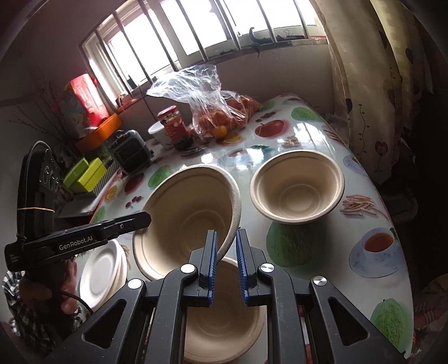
The span of the red-labelled jar at (x=170, y=118) from edge to edge is 5.8 cm.
The bowl at (x=297, y=186) lies at roughly 26.2 cm from the camera.
